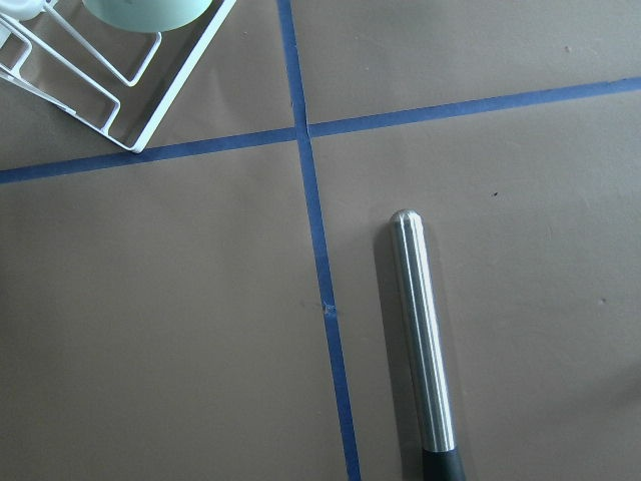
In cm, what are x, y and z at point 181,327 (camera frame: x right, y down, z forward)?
(-10.3, 6.2, 34.6)

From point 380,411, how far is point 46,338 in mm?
254

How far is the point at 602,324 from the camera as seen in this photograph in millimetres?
350

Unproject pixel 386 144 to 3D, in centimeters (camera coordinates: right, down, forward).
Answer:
(4.8, -7.3, 34.6)

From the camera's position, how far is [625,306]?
1.150ft

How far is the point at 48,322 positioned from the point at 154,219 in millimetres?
109

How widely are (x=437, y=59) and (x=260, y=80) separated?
0.431ft

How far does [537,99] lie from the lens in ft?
1.14

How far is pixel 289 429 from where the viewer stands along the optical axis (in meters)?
0.35

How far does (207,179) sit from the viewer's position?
34.5cm

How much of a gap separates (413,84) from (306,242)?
141 millimetres

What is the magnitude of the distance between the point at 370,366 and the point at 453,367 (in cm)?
6.2

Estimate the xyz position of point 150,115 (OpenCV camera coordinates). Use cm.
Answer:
(-12.5, -9.3, 34.1)

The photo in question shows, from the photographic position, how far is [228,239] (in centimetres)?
34.6

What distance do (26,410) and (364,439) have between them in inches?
9.94

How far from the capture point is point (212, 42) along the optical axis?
0.34 m

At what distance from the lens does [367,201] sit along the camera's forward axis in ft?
1.14

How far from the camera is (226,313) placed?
346 millimetres
